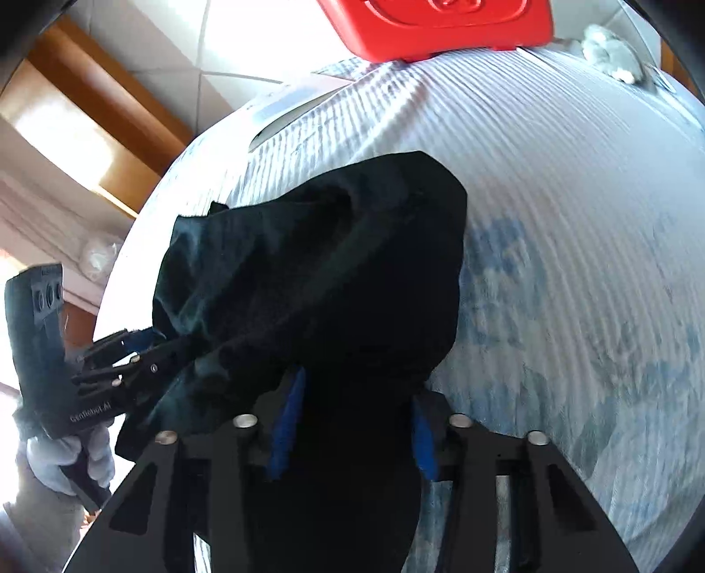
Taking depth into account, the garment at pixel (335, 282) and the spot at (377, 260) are 1.9 cm apart.
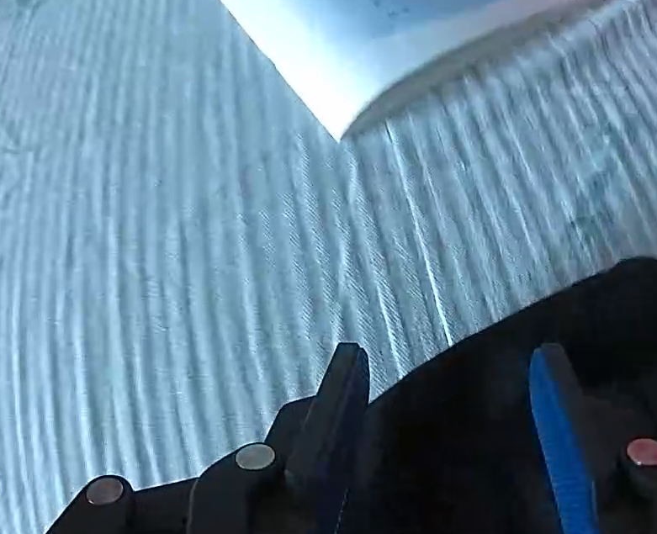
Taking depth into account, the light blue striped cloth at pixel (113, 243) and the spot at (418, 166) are 11.8 cm apart.
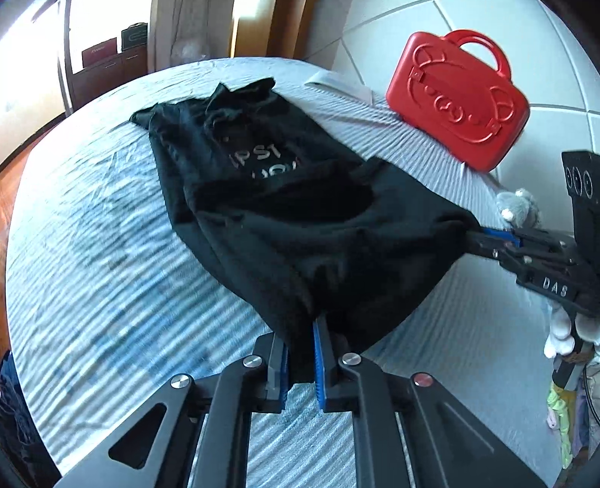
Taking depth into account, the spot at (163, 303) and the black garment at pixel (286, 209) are 12.0 cm apart.
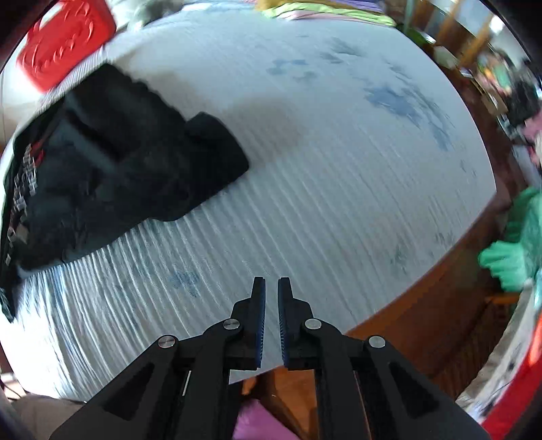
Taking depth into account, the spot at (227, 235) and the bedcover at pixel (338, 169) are 11.2 cm apart.
